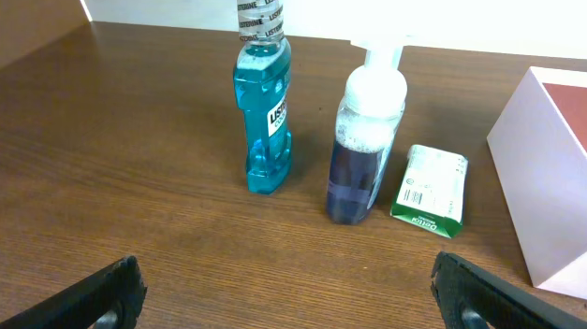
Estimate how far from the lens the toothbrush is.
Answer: toothbrush not visible
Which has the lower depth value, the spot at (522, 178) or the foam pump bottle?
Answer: the foam pump bottle
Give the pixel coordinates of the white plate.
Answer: not in this picture
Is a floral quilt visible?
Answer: no
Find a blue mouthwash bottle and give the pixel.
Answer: (264, 117)
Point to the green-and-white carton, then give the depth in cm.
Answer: (432, 185), 27.1 cm
